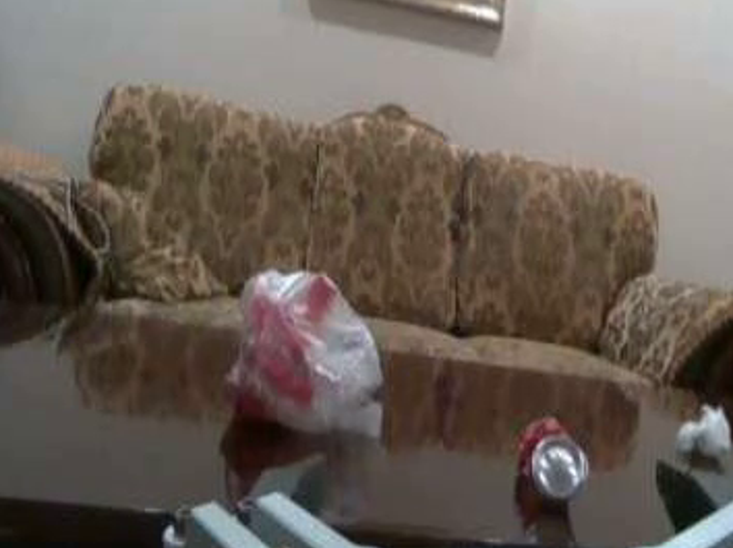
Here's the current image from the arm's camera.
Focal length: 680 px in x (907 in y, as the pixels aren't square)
Any idea how far pixel x=477, y=255 is from pixel x=669, y=183? Report lengths in m. Roughly is fine. Answer in a sentence.

It comes to 1.0 meters.

Distance from pixel x=618, y=460 to pixel x=143, y=276? Report lengths in m. Roughly is fine. Tell me briefly.

Roughly 1.5 meters in a straight line.

Based on this photo, what's the distance between pixel x=398, y=207 and pixel x=529, y=13? Report lengths in m. Roughly is fine. Answer in a sentence.

I get 0.9 meters.

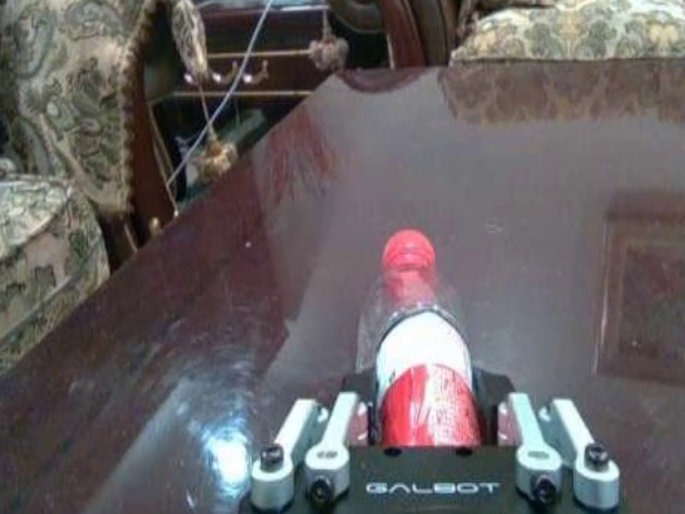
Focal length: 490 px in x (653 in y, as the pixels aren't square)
Any idea how far pixel x=42, y=484 is from pixel x=216, y=51? Report lengths in m. Roughly is fine. Answer in a sentence.

It comes to 1.3 meters.

Distance from pixel x=325, y=234 to pixel x=602, y=334? Report lengths in m. Roughly is fine. Tell me briefly.

Roughly 0.2 meters in a straight line.

